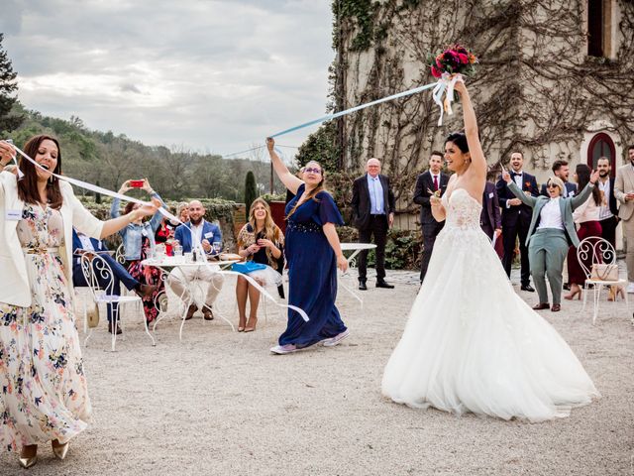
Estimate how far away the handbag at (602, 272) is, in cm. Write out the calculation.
Edges: (591, 271), (618, 272)
True size ≈ 33.5 cm
Apparent size = sqrt((618 - 591)^2 + (272 - 271)^2) = 27 px
Focal length ≈ 660 px
Distance = focal length * true size / apparent size = 660 * 33.5 / 27 = 818.9 cm
